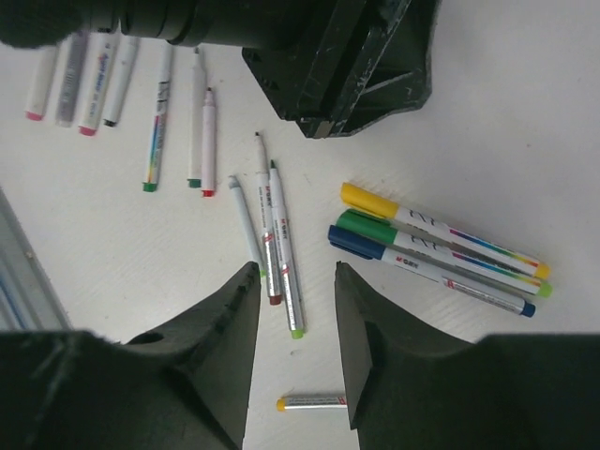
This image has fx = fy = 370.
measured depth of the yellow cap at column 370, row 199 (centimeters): 25.1
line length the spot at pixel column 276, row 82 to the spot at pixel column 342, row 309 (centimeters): 9.3
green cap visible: Yes.
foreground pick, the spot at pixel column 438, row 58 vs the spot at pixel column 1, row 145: spot at pixel column 438, row 58
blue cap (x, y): column 355, row 242
